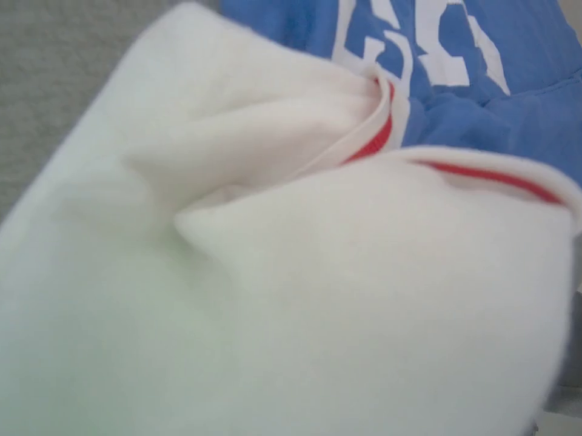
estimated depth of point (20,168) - 2.8 inches.
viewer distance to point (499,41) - 6.4 inches.
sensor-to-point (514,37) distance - 6.7 inches.
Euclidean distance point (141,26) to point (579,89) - 11.1 inches.
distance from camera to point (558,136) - 6.5 inches.
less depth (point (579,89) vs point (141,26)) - Point (141,26).
